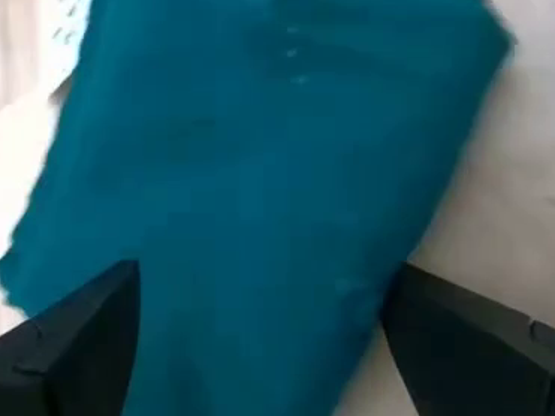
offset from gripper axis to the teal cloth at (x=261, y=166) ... left 0 millimetres, then up 23 millimetres
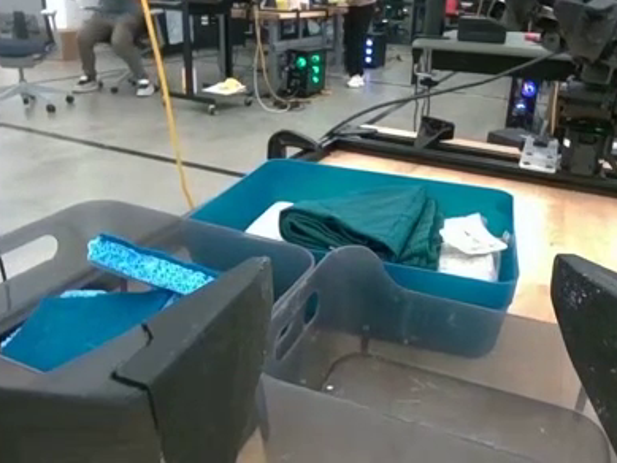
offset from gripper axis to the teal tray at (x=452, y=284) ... right 50 millimetres, then down 124 millimetres
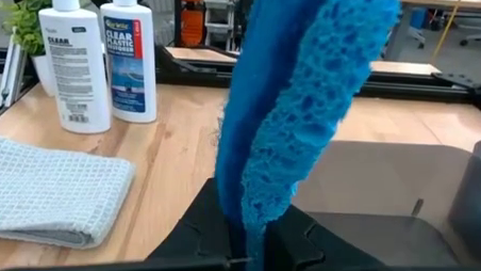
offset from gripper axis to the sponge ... right 9 millimetres, then up 43 millimetres
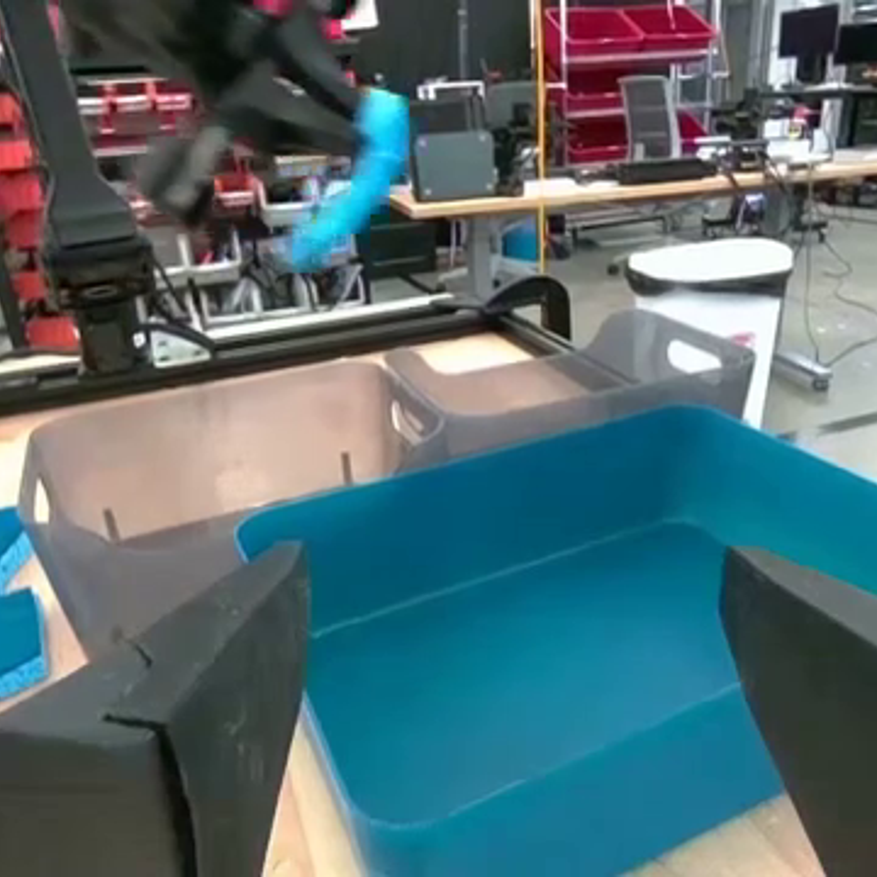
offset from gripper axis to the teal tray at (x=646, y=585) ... right 86 millimetres, then down 146 millimetres
